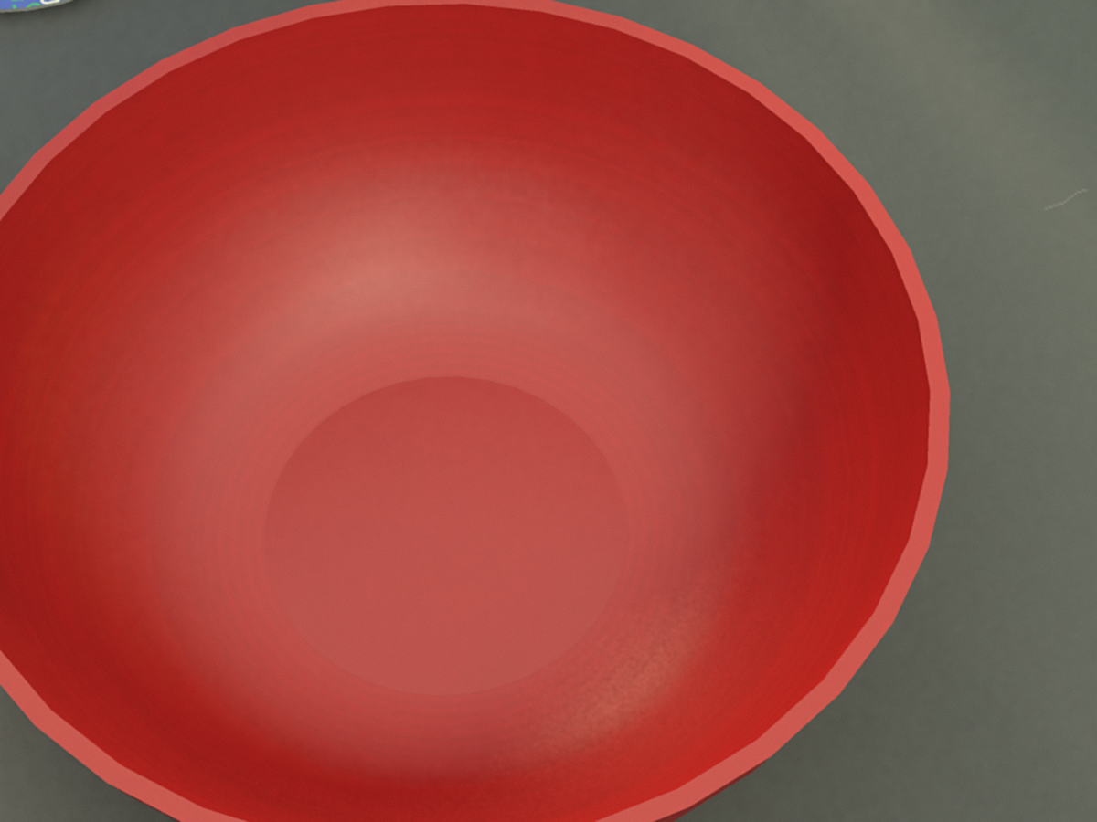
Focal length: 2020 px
What's the camera-distance offset of pixel x=55, y=350 beyond pixel x=774, y=744, in cm? Number only. 6.2
What's the z-distance of pixel x=141, y=320 from the camera, in cm? Number only. 35.5
what is distance of the bowl at x=451, y=421 to the camera
Report lengths in cm. Number only. 36.6
Find the distance between pixel x=627, y=631 and the camera. Report lengths in cm. Number only. 34.3
In this photo, does pixel x=842, y=167 lie less than 40 cm from the point the shot was taken from? Reply YES or NO. YES.
i need the depth for pixel x=590, y=540
Report lengths in cm. Number only. 35.3
Where along the depth axis is pixel x=136, y=330, counting from the camera, in cm? Number only. 35.4
